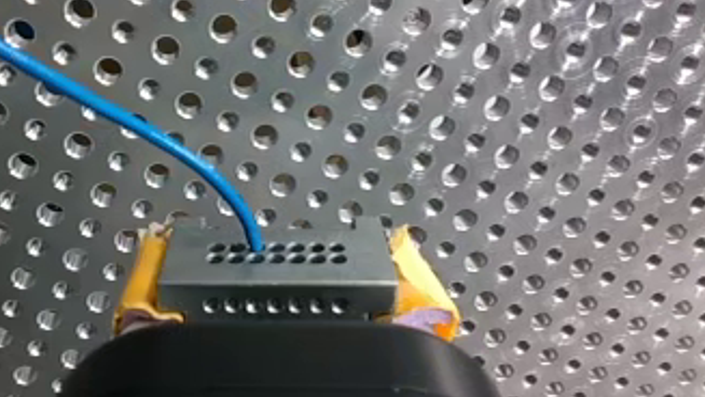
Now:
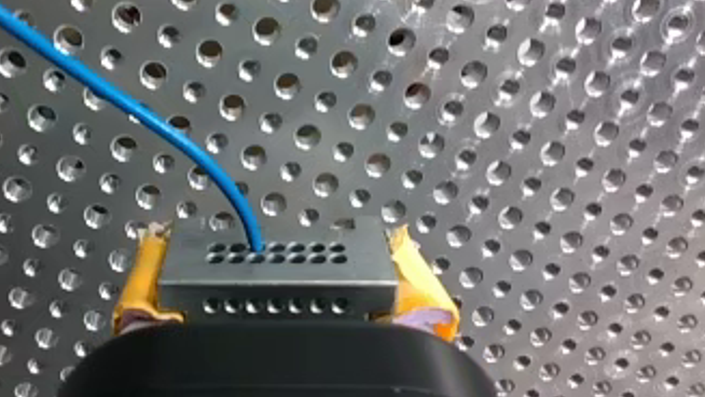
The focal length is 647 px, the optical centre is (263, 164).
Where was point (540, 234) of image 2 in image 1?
[544, 218]
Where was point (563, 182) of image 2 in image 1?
[568, 167]
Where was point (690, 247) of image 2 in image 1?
[688, 233]
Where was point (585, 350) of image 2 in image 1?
[583, 335]
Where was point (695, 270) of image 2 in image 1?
[691, 257]
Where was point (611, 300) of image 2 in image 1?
[610, 286]
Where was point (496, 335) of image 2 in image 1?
[498, 320]
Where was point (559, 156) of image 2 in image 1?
[564, 142]
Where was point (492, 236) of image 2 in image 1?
[497, 220]
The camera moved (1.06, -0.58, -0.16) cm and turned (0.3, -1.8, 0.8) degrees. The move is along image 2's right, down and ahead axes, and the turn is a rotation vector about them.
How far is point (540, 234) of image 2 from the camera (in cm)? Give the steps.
Same point in image 1: (544, 218)
Lens distortion: small
Without the rotation = (544, 218) rotated by (-0.3, 1.8, -0.8) degrees = (569, 218)
Disparity in x = 569 - 540 = 29 px
Pixels from centre = 569 - 263 = 306 px
Depth = (focal length · move right - pixels from centre · move ahead) / disparity = (647 · 1.06 - 306 · (-0.16)) / 29 = (685.82 - (-48.96)) / 29 = 734.78 / 29 = 25.3 cm
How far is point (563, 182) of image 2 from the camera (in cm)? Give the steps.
Same point in image 1: (568, 167)
Lens distortion: small
Without the rotation = (568, 167) rotated by (-0.3, 1.8, -0.8) degrees = (593, 166)
Disparity in x = 593 - 563 = 30 px
Pixels from centre = 593 - 263 = 330 px
Depth = (focal length · move right - pixels from centre · move ahead) / disparity = (647 · 1.06 - 330 · (-0.16)) / 30 = (685.82 - (-52.8)) / 30 = 738.62 / 30 = 24.6 cm
